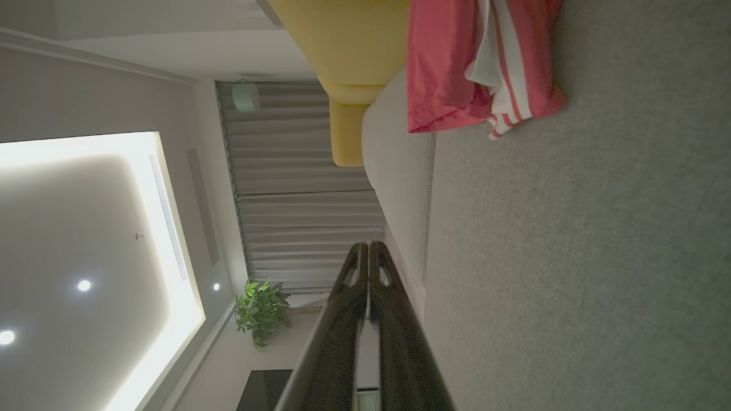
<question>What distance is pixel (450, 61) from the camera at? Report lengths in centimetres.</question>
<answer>16 centimetres</answer>
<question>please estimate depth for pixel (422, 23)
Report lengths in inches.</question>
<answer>8 inches</answer>
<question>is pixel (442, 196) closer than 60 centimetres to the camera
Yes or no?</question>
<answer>yes</answer>
